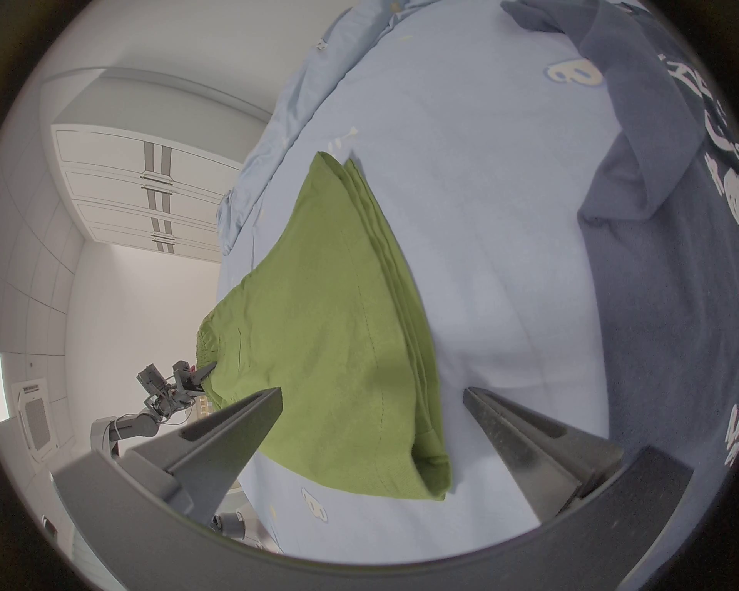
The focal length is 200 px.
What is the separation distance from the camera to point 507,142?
0.246ft

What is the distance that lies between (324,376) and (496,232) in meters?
0.129

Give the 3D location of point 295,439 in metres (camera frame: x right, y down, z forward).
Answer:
(-0.057, 0.113, 0.131)

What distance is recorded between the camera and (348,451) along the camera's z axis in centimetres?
9.6

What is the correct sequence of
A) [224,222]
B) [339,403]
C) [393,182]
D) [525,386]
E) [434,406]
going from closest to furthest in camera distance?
[525,386] < [434,406] < [339,403] < [393,182] < [224,222]

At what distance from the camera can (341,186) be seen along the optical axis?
15.3 centimetres

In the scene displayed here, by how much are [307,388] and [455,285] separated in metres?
0.120

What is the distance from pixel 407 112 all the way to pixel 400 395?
8.08 inches

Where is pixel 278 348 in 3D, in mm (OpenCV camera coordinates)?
(-90, 52, 186)

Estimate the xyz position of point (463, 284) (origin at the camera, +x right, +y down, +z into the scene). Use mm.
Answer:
(45, -5, 89)

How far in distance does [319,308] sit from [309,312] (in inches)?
0.56

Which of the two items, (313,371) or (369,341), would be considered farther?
(313,371)

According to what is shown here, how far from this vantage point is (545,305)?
0.205 feet

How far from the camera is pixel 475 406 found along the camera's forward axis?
72 millimetres

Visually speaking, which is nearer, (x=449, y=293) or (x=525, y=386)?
(x=525, y=386)

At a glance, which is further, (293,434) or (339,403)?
(293,434)

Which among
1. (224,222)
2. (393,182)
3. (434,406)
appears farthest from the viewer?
(224,222)

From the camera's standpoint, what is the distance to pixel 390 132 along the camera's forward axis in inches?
5.47

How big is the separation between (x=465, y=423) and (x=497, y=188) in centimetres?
11.3

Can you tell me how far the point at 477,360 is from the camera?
7.9cm

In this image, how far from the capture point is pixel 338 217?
0.152m

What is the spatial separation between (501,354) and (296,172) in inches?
14.17

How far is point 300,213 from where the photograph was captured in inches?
7.54
